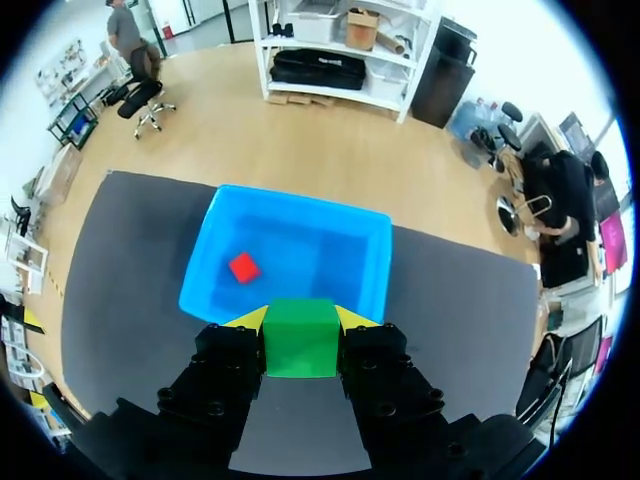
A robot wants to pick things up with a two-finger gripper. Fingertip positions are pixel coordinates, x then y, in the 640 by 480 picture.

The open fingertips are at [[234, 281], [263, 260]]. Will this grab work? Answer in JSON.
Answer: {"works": true}

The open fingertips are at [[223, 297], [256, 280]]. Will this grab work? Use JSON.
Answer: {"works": false, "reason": "finger_hits_object"}

